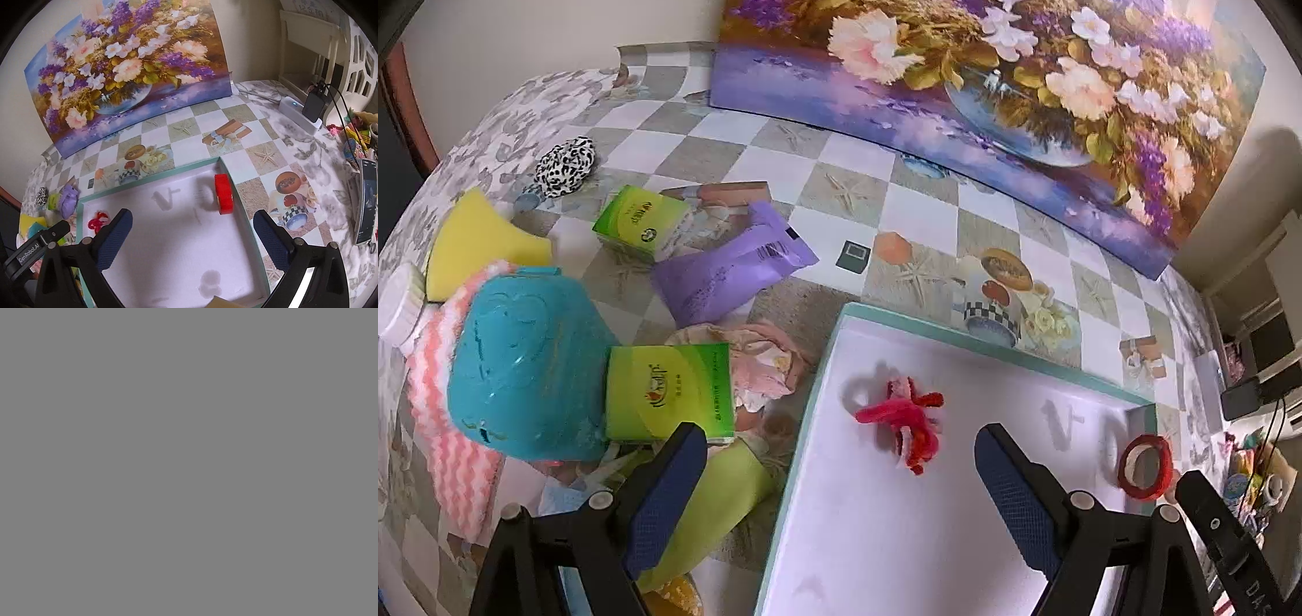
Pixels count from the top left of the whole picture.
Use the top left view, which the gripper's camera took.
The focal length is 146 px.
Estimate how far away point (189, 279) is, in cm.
16.0
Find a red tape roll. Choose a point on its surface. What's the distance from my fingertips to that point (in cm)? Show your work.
Where the fingertips would meet: pixel (192, 207), depth ≈ 12.9 cm
Red tape roll: pixel (224, 194), depth ≈ 16.6 cm
Forward = object depth − fingertip depth = 16.6 − 12.9 = 3.7 cm
Right of the fingertips ≈ 3.7 cm
Down from the fingertips ≈ -0.5 cm
Distance = √(forward² + right² + down²) = √(3.7² + 3.7² + (-0.5)²) = 5.3 cm
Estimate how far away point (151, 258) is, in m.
0.184
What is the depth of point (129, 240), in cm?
20.4
